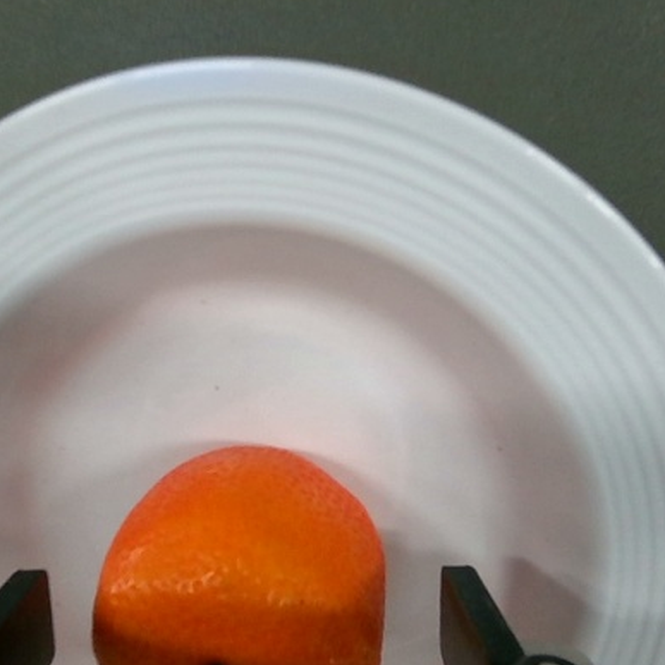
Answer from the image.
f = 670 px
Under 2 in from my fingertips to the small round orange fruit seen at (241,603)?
Yes.

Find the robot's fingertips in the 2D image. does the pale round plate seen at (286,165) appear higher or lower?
Higher.

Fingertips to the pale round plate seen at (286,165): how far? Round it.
Approximately 0.11 m.

